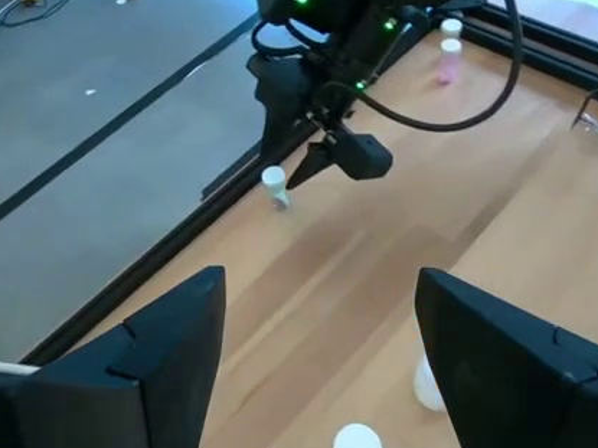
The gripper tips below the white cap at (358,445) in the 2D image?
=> No.
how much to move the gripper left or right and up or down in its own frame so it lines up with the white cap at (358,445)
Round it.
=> Go 3 cm to the right and 15 cm down.
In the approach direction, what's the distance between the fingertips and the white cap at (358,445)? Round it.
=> It's 10 cm.
